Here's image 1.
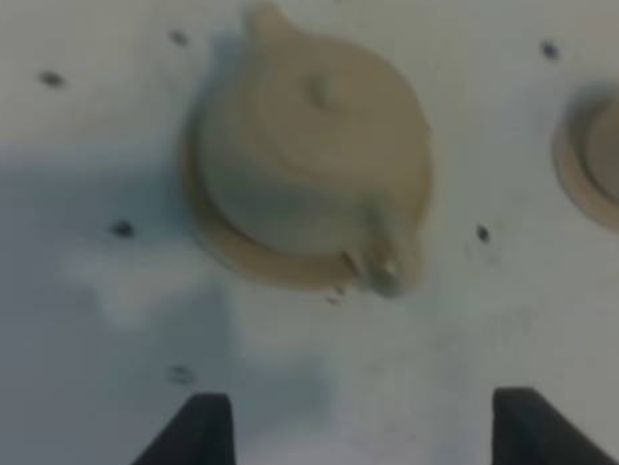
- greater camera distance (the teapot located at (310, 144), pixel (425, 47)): pixel (425, 47)
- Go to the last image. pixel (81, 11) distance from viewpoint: 36.0 cm
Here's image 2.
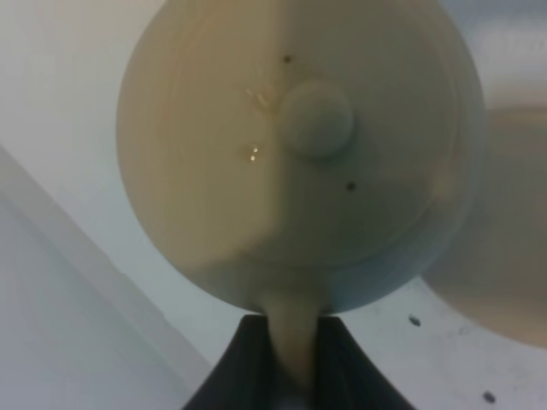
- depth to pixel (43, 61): 32.4 cm
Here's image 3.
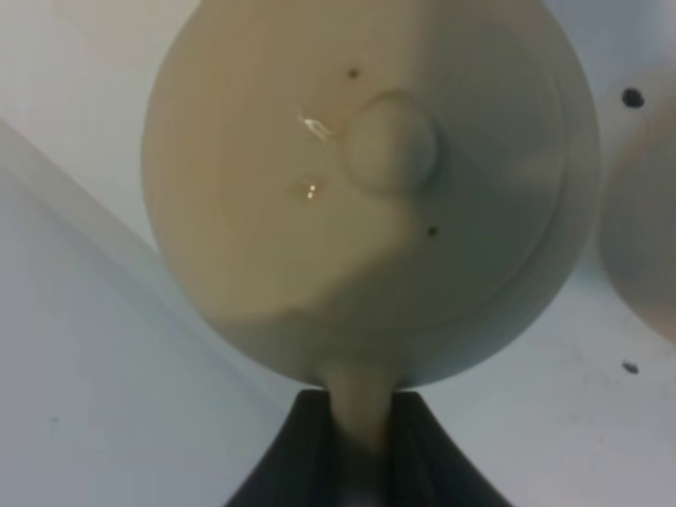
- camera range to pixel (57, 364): 37.9 cm
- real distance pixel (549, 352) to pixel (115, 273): 25.1 cm
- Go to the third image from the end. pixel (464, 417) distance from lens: 31.8 cm
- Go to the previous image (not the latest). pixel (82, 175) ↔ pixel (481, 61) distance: 28.0 cm
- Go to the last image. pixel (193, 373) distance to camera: 40.1 cm
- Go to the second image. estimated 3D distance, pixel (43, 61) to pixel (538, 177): 28.5 cm
